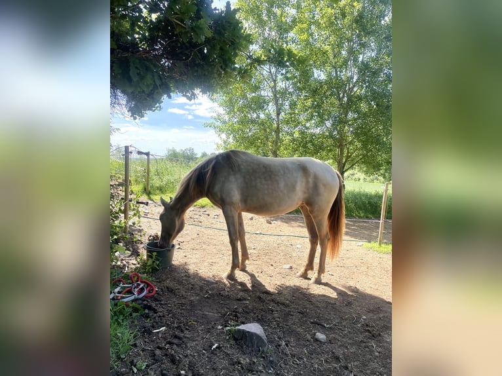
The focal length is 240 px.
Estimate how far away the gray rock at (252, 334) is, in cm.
182.8
